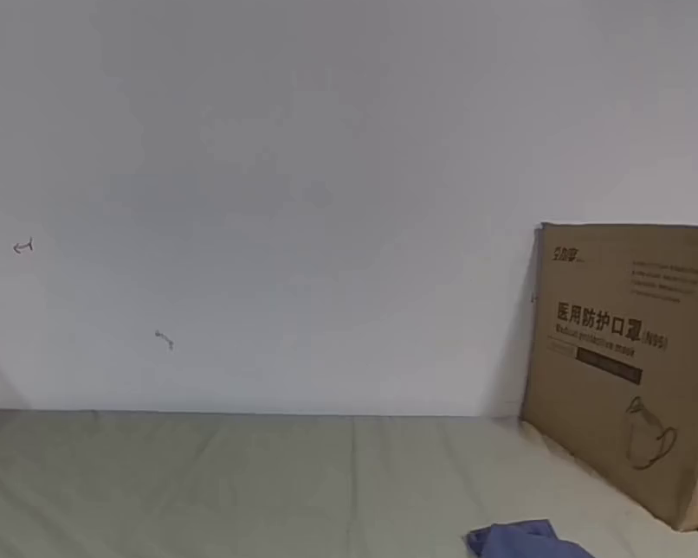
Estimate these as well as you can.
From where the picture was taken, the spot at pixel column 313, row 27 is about one thousand one hundred three millimetres away.
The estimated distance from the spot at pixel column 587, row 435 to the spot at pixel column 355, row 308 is six hundred three millimetres.
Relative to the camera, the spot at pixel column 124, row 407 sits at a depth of one thousand thirty millimetres.
